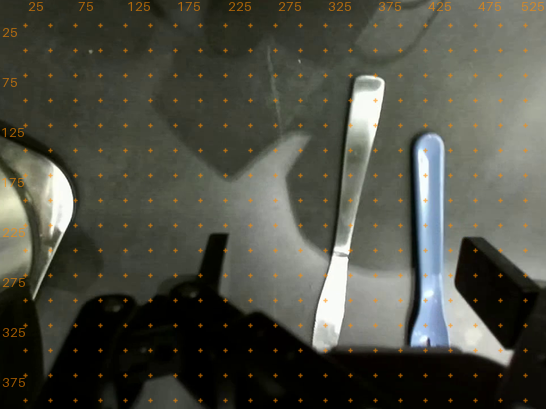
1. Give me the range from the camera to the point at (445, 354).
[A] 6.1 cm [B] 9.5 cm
B
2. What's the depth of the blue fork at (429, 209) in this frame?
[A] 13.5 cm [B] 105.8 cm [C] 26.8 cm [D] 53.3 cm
C
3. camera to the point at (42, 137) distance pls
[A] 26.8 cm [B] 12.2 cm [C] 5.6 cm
A
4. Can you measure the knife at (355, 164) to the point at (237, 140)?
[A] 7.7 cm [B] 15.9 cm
A
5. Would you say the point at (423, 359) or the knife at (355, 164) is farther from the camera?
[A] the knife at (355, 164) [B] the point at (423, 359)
A
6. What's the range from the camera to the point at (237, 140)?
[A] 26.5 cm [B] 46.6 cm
A
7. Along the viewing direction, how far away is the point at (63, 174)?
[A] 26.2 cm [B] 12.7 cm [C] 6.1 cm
A
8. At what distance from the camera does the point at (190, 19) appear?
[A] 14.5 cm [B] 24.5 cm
B
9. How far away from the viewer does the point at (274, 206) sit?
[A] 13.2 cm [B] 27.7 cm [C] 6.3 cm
B
